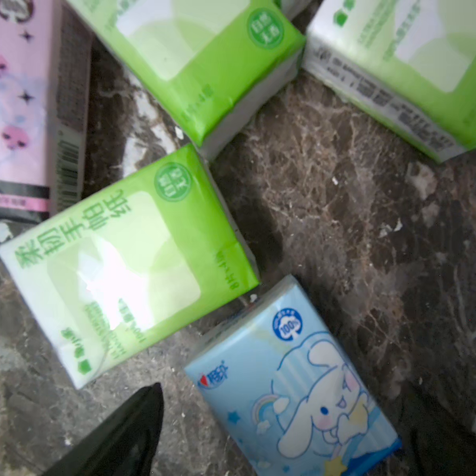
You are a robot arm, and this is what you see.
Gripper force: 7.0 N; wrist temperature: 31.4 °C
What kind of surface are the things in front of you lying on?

They are on a dark brown, marble-like surface with pale veins and patches.

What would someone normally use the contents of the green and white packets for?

They hold paper tissues, which are used for wiping hands or the face.

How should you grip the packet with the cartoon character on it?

Gently by its sides, without crushing it.

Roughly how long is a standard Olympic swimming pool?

50 metres

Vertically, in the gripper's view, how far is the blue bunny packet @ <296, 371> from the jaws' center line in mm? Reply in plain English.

Target offset 6 mm up.

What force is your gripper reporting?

The gripper is reporting a force of 7.0 N.

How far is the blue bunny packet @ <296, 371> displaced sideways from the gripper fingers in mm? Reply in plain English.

Should be 6 mm right.

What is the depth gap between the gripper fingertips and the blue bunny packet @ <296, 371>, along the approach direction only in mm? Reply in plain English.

5 mm or so.

